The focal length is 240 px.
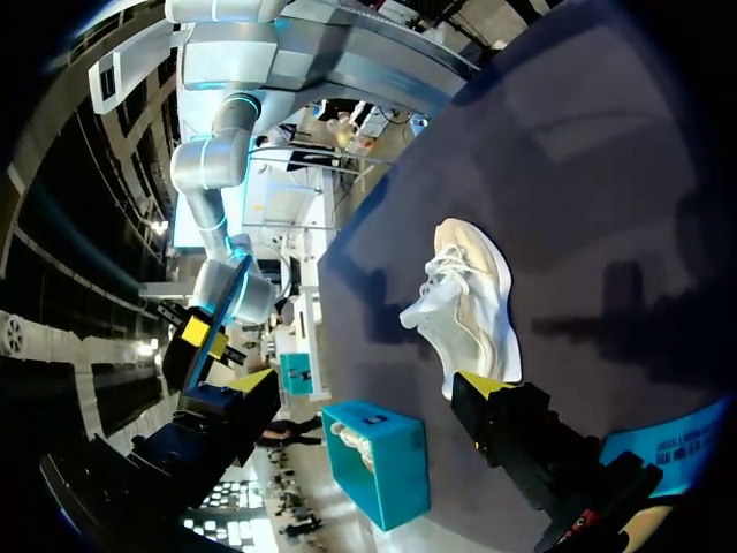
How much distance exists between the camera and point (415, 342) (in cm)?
52.6

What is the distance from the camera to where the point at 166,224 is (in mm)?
5467

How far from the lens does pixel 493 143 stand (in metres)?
0.32

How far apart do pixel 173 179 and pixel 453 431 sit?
2.602 feet

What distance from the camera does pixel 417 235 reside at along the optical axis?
0.52 m

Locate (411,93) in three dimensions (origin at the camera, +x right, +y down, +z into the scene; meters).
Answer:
(0.150, -0.626, 0.621)

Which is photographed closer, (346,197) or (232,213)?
(232,213)

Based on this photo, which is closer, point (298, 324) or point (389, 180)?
point (389, 180)

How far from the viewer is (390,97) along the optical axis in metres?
0.67

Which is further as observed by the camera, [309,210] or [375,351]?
[309,210]

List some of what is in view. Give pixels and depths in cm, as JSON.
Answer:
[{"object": "shoe", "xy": [473, 305], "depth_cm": 28.9}]

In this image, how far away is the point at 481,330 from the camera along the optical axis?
0.28 meters

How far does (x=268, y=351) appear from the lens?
425.8 cm

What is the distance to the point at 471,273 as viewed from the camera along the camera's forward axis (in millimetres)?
318

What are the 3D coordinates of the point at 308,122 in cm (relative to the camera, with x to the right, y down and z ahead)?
(-74.5, -203.3, 256.0)

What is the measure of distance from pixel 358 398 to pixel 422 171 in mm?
731

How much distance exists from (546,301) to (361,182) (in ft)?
8.16

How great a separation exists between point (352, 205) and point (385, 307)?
2227 millimetres
